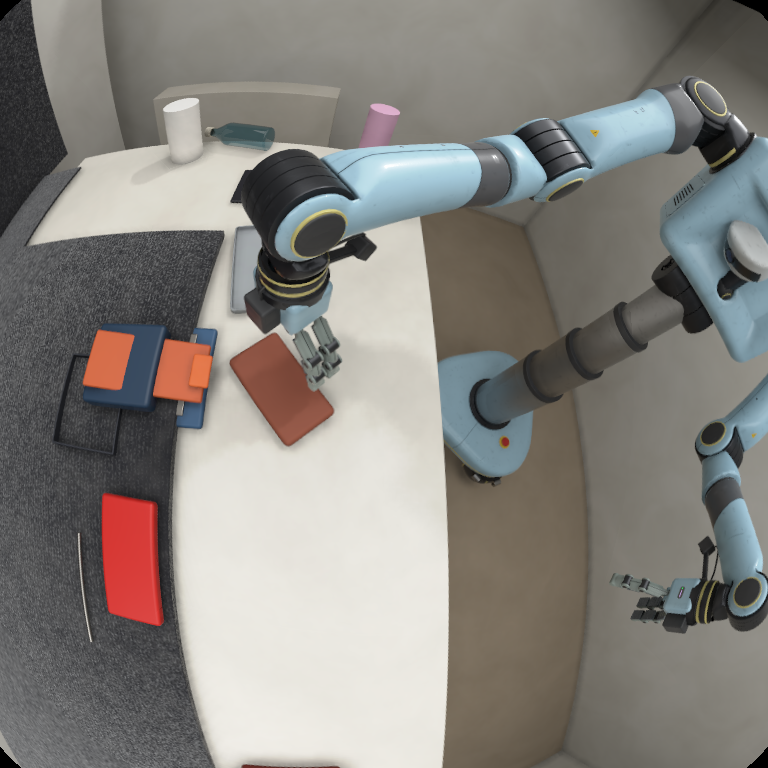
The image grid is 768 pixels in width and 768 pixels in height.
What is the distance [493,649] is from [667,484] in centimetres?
107.3

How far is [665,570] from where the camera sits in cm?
84.1

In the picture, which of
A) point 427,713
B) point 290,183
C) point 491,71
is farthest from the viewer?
point 491,71

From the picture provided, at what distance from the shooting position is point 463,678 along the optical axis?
0.954 m

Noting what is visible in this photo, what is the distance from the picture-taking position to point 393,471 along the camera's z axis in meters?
0.464

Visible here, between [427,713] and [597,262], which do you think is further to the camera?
[597,262]

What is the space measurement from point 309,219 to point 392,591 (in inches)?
18.43

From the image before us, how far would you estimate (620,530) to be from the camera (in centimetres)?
115.7

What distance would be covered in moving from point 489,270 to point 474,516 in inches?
53.91

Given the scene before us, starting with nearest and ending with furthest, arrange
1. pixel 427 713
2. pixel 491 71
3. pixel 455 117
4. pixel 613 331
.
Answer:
pixel 427 713 → pixel 613 331 → pixel 491 71 → pixel 455 117

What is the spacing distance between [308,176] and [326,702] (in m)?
0.631

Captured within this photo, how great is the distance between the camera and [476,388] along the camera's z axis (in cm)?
112.1

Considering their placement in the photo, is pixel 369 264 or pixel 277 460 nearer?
pixel 277 460

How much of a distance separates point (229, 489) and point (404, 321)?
0.397m

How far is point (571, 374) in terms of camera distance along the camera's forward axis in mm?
703

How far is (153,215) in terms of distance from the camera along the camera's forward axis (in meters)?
0.492

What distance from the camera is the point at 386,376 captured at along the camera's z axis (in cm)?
51.3

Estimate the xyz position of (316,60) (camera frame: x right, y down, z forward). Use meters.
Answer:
(-0.327, -1.566, 0.945)

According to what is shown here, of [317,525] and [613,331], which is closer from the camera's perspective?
[317,525]

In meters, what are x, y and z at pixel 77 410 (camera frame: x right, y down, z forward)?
(-0.475, 0.041, 0.330)

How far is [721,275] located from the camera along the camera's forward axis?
0.944 ft

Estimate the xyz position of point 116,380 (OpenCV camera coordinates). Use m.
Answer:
(-0.381, -0.005, 0.342)

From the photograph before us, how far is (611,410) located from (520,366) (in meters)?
0.918
